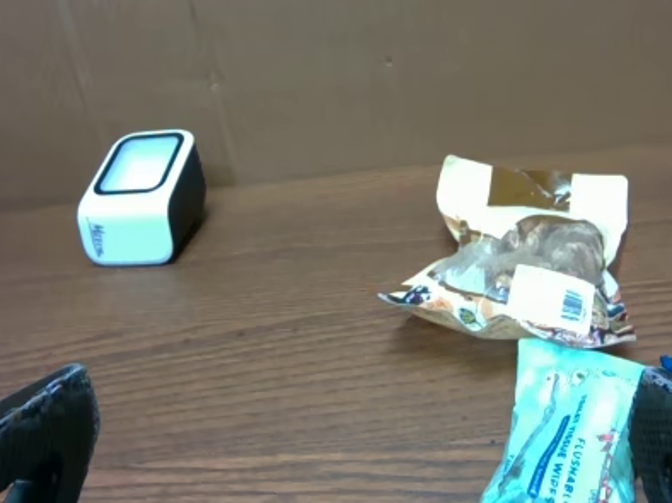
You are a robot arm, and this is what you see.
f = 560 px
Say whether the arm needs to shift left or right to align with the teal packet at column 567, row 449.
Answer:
Right
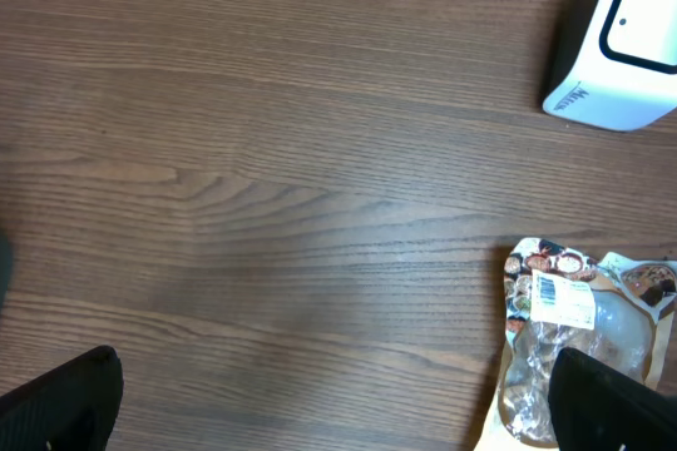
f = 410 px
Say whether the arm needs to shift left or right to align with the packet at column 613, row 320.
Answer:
Right
